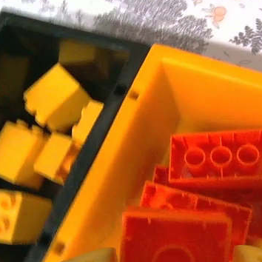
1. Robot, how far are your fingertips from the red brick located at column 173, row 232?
My estimate: 0.014 m.
